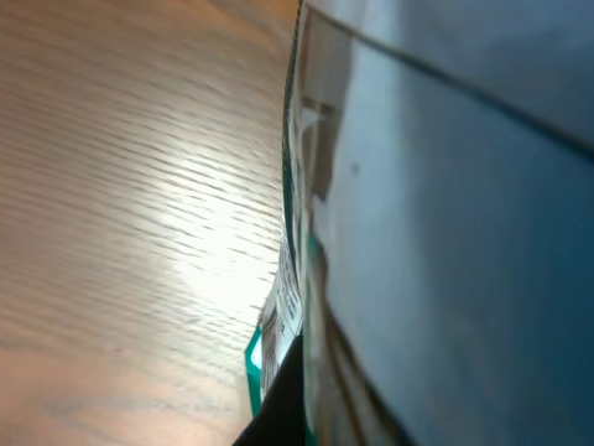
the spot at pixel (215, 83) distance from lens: 143 millimeters.
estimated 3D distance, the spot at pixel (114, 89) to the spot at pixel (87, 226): 62 millimeters.
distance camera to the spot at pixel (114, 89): 148 millimeters.
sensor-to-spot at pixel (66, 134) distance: 159 millimeters.
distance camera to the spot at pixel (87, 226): 177 millimeters.
